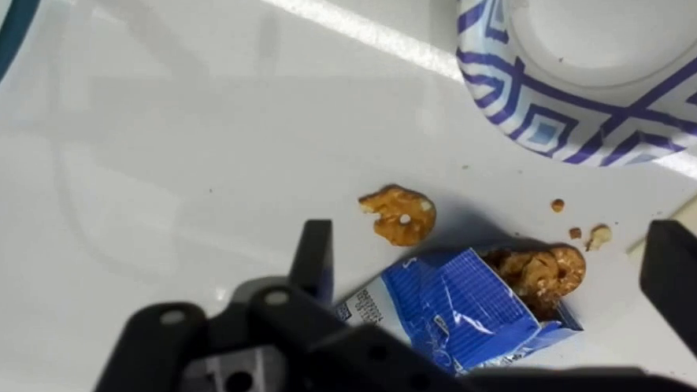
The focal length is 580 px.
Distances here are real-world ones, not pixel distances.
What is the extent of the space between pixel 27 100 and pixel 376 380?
0.274m

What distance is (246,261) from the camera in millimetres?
344

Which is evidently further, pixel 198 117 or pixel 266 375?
pixel 198 117

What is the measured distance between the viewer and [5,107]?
0.296 metres

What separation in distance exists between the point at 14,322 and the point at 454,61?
0.317 m

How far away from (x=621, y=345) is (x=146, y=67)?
0.330m

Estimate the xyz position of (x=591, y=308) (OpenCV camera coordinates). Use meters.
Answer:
(0.152, 0.071, 0.355)

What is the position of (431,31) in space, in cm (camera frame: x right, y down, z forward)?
(3.9, -7.7, 26.5)

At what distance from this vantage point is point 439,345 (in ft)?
1.015

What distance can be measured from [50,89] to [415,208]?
19.3cm

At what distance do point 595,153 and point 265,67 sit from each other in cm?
15.9

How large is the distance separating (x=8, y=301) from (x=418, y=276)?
0.253 m

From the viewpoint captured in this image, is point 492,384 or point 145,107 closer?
point 492,384

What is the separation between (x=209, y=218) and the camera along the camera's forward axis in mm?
328

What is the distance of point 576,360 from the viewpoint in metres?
0.381

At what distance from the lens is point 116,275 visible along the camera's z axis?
0.353 m

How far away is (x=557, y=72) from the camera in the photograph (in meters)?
0.273

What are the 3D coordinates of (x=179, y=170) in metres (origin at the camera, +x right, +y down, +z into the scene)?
(-0.089, -0.014, 0.311)

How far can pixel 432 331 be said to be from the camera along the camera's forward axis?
311 millimetres

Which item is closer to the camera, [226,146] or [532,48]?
[532,48]

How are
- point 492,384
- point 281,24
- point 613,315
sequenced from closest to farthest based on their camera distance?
point 492,384 < point 281,24 < point 613,315

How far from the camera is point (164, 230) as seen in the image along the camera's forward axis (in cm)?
33.4

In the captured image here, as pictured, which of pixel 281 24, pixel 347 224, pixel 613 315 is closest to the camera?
pixel 281 24
